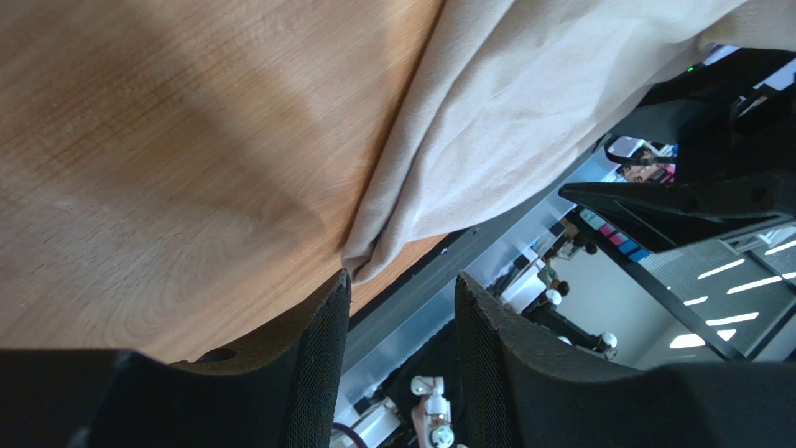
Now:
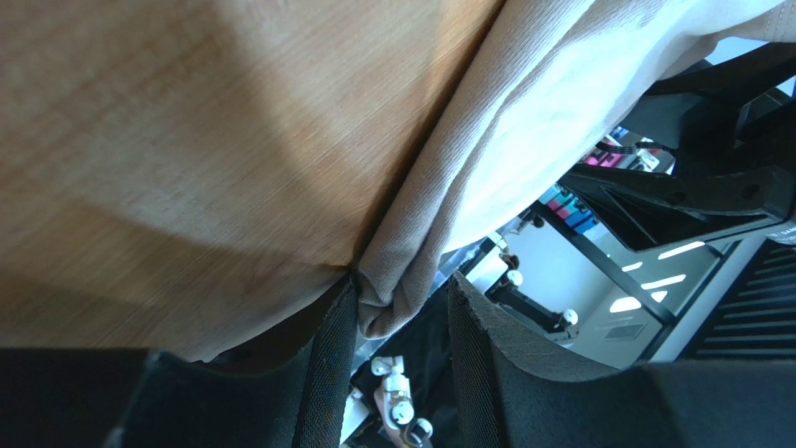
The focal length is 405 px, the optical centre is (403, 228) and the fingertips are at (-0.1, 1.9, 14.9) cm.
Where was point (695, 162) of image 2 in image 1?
[698, 168]
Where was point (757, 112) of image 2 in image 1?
[747, 107]
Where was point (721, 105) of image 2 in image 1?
[712, 104]
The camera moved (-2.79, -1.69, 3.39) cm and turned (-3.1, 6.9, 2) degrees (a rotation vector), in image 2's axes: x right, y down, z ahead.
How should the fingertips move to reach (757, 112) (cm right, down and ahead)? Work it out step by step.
Same point in image 1: (747, 107)
Lens distortion: small
Without the rotation = (747, 107) rotated by (3.1, -6.9, -2) degrees = (671, 84)
Disparity in x = 671 - 757 = -86 px
Pixels from centre = 671 - 403 = 268 px
Depth = (focal length * move right - pixels from centre * move ahead) / disparity = (405 * (-2.79) - 268 * 3.39) / (-86) = (-1129.95 - 908.52) / (-86) = -2038.47 / (-86) = 23.7 cm
Right of the camera ≈ 21.0 cm
Down from the camera ≈ -6.9 cm
Offset = (right, down, depth) - fingertips = (21.0, -6.9, 23.7) - (-0.1, 1.9, 14.9) = (21.1, -8.8, 8.8) cm
Between the fingers? no
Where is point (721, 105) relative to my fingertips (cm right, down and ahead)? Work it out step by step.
Same point in image 1: (712, 104)
Lens distortion: small
Without the rotation = (712, 104) rotated by (3.1, -6.9, -2) degrees = (641, 81)
Disparity in x = 641 - 721 = -80 px
Pixels from centre = 641 - 403 = 238 px
Depth = (focal length * move right - pixels from centre * move ahead) / disparity = (405 * (-2.79) - 238 * 3.39) / (-80) = (-1129.95 - 806.82) / (-80) = -1936.77 / (-80) = 24.2 cm
Right of the camera ≈ 19.3 cm
Down from the camera ≈ -7.4 cm
Offset = (right, down, depth) - fingertips = (19.3, -7.4, 24.2) - (-0.1, 1.9, 14.9) = (19.4, -9.3, 9.3) cm
Between the fingers? no
